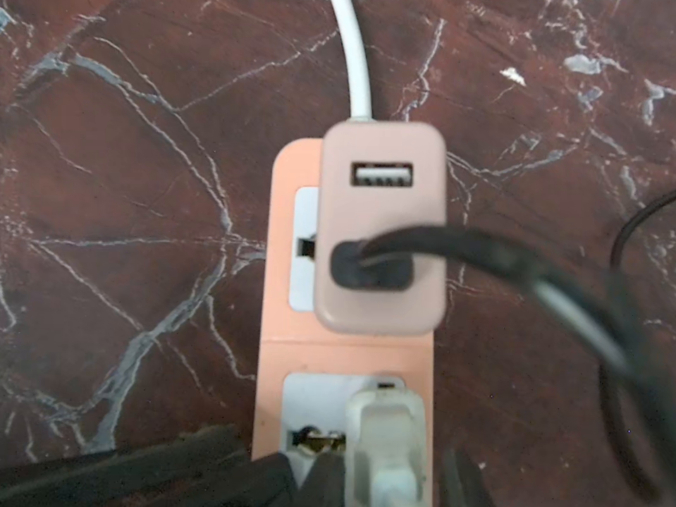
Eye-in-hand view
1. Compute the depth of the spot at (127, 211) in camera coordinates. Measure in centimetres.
18.4
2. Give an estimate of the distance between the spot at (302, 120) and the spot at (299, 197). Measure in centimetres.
4.7
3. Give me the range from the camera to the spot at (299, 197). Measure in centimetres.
14.2
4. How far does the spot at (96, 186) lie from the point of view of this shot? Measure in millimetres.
187
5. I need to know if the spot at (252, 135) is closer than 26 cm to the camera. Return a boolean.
True
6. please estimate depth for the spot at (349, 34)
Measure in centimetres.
16.8
